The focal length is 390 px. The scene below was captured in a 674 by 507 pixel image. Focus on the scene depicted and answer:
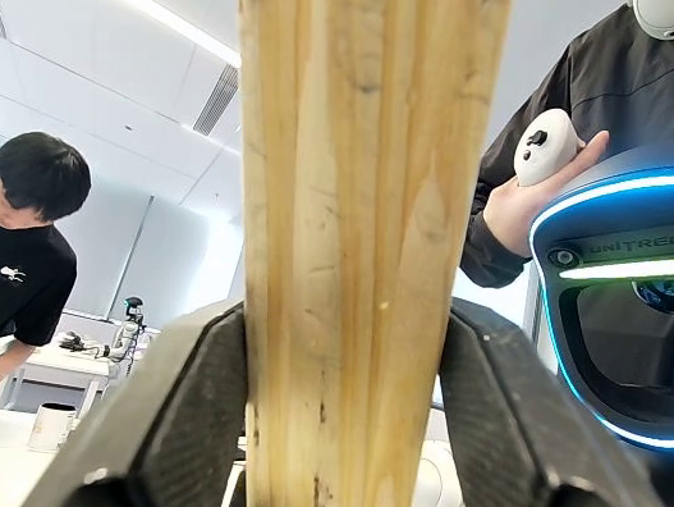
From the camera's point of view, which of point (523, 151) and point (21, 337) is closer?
point (523, 151)

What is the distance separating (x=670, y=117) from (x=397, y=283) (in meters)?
0.463

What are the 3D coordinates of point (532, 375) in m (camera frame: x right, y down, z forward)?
(0.031, 0.019, 0.059)

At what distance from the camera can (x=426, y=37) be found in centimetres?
6.4

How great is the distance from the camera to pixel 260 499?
8.7cm

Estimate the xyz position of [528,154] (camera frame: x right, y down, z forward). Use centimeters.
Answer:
(19.0, -9.7, 38.5)

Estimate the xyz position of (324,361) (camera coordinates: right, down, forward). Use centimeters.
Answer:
(-0.3, 2.1, 7.5)

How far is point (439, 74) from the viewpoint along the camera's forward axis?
0.065m

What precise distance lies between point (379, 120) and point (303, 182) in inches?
0.65

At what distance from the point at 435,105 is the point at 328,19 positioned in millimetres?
22

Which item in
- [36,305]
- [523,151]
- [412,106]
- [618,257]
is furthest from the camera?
[36,305]

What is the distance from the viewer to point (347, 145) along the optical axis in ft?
0.222

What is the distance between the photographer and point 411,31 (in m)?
0.064

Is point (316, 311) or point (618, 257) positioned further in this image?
point (618, 257)

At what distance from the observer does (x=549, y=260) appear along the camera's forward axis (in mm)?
202

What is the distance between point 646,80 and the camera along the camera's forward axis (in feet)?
1.332

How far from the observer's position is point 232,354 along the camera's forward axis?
7.8 centimetres

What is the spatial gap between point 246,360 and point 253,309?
13 millimetres

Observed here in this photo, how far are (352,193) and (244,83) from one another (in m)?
0.027

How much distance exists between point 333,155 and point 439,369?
51mm

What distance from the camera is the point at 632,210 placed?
0.160 metres

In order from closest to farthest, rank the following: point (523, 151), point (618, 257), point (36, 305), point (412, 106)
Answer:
1. point (412, 106)
2. point (618, 257)
3. point (523, 151)
4. point (36, 305)

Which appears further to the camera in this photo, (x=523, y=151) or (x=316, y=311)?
(x=523, y=151)
